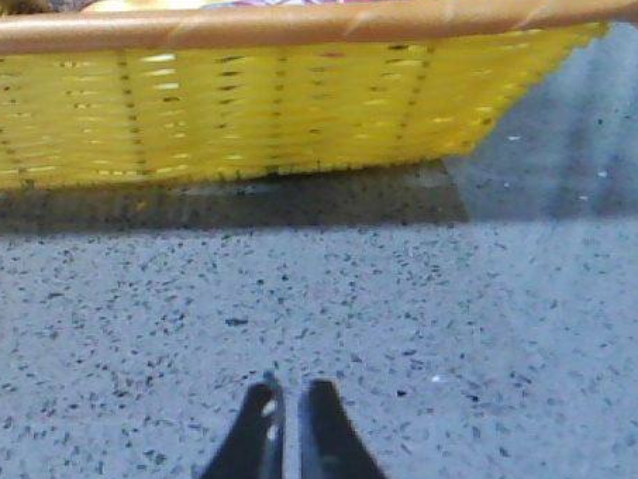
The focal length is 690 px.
- Looking at this photo, what's the depth of the surface at (603,169)?
A) 8.5 centimetres
B) 12.6 centimetres
C) 27.3 centimetres
D) 18.5 centimetres
- C
- Which is the more faraway one, the surface at (231,450) or the surface at (313,104)?
A) the surface at (313,104)
B) the surface at (231,450)
- A
- Give the depth of the surface at (530,388) relative to the camera.
A) 11.1 centimetres
B) 18.9 centimetres
- B
- what depth is the surface at (300,169) at
A) 25.7 centimetres
B) 39.9 centimetres
C) 62.2 centimetres
D) 16.5 centimetres
- A
